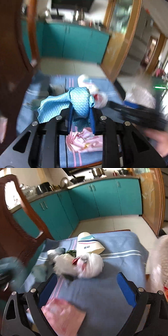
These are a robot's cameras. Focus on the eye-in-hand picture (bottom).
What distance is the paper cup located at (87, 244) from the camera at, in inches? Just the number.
10.1
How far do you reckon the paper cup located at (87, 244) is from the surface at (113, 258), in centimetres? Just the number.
9.1
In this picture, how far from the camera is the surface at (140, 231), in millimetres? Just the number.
874
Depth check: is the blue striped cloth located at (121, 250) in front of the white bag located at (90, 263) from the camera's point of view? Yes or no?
no
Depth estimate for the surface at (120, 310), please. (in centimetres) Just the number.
12.0
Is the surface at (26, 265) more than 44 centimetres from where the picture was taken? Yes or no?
no
